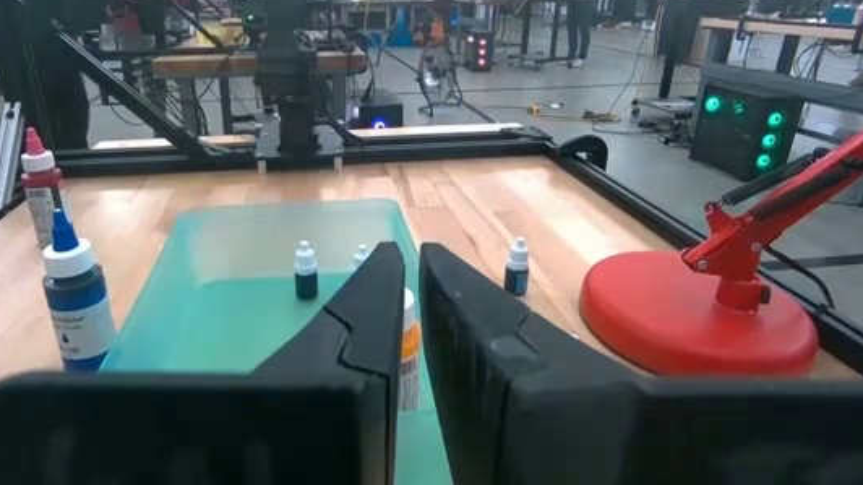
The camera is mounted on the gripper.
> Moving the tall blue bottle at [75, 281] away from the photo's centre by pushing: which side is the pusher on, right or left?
Right
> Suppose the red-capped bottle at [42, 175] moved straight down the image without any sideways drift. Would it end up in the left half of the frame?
Yes
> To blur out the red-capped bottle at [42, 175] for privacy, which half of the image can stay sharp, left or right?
Right
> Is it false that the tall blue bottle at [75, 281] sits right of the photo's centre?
Yes
